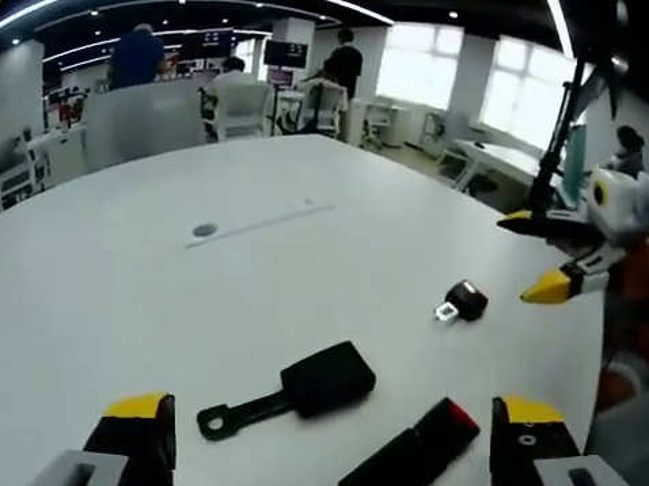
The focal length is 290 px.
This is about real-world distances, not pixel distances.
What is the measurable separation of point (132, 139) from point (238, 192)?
589mm

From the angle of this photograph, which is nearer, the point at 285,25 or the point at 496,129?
the point at 496,129

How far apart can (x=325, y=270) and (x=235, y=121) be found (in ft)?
7.25

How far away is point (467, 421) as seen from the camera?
184mm

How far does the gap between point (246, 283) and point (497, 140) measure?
182.58 inches

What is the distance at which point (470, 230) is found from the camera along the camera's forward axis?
1.836 ft

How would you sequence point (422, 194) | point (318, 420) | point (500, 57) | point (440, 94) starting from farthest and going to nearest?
point (440, 94) → point (500, 57) → point (422, 194) → point (318, 420)

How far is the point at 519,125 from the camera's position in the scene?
11.075 feet

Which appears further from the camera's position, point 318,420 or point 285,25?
point 285,25

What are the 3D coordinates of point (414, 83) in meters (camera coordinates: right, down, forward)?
(1.559, -2.838, 4.327)

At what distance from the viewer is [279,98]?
120.23 inches

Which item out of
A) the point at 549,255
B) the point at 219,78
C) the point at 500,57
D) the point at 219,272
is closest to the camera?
the point at 219,272

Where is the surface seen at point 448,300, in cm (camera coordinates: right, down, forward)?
(16.2, 7.4, 34.3)

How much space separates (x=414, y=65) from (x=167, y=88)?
4.80m

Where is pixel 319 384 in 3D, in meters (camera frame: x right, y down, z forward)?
(-0.004, 0.116, 0.214)

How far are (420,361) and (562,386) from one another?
21.1 cm

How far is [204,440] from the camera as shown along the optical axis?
0.583ft

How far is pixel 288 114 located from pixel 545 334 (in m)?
3.31

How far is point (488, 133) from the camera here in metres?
3.75

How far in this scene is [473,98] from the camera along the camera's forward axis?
3735 millimetres

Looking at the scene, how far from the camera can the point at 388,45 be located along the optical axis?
443.5 centimetres

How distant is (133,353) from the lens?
9.16 inches

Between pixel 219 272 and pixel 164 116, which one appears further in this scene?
pixel 164 116
